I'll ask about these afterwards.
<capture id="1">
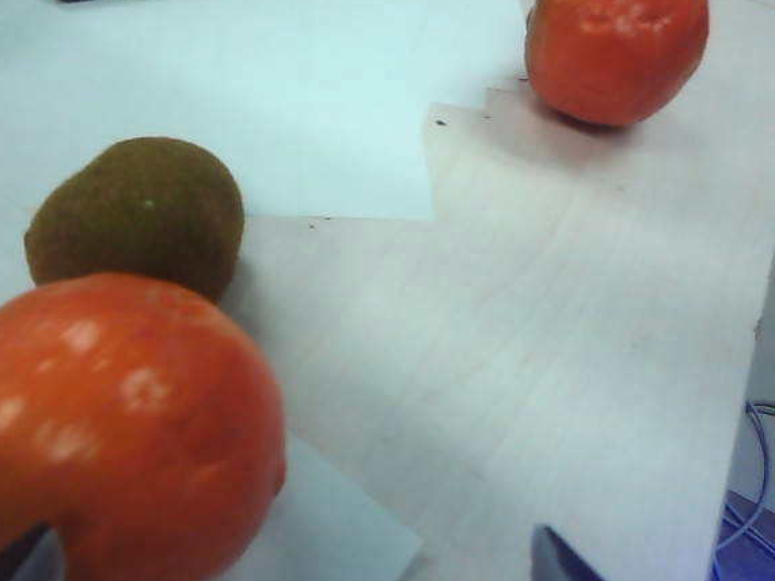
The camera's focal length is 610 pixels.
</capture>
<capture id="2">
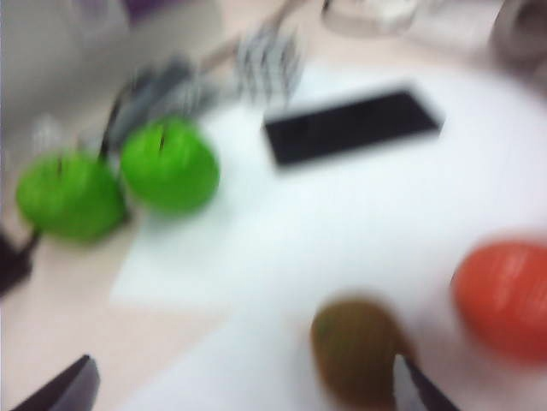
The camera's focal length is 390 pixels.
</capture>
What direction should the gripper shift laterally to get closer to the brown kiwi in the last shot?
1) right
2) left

1

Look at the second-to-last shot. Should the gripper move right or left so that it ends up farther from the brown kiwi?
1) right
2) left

1

